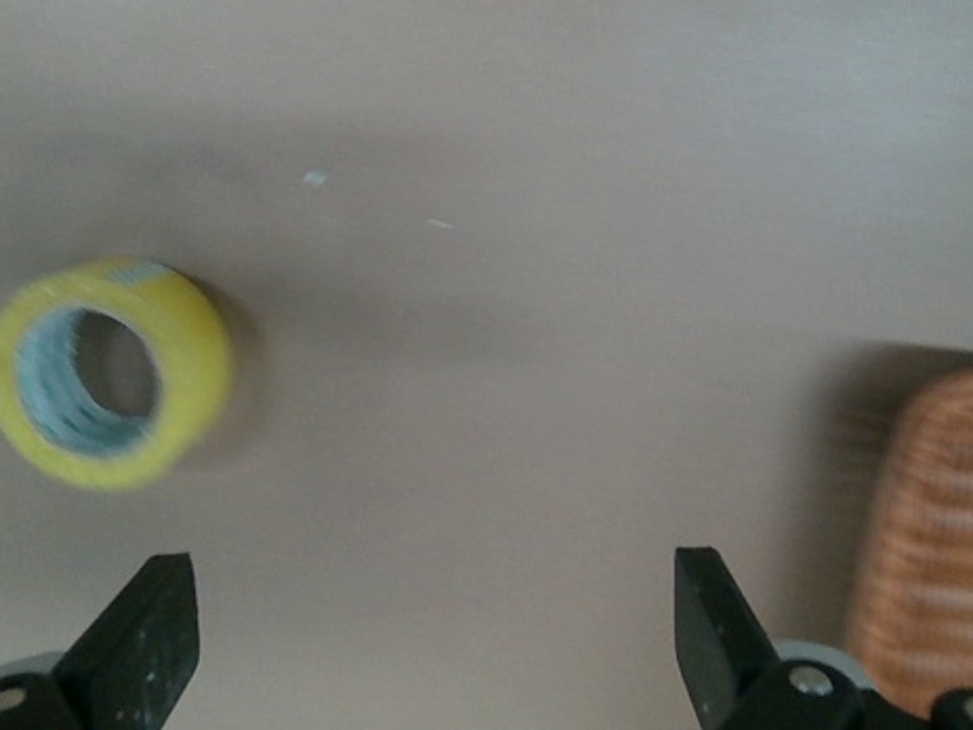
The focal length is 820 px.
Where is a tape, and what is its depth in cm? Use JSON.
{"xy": [80, 442], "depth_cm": 39.8}
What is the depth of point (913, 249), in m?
0.396
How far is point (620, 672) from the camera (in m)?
0.447
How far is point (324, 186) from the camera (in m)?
0.413
